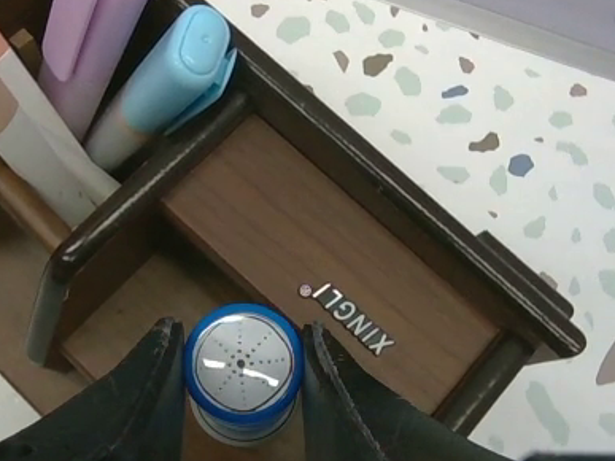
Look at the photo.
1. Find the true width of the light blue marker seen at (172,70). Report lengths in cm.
1.8
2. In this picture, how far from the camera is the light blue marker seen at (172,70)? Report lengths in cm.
15.5
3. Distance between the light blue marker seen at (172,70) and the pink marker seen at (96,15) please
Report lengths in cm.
3.1
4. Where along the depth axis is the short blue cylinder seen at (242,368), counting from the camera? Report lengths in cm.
14.1
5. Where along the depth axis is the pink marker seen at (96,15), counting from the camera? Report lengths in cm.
16.7
